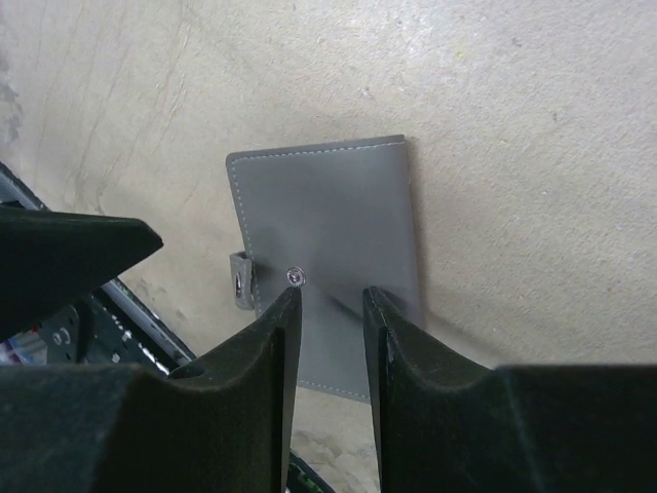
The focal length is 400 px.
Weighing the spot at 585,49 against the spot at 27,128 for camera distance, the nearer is the spot at 585,49.
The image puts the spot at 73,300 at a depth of 14.1 cm.
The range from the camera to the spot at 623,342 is 12.5 cm.
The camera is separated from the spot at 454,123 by 13.3 cm.
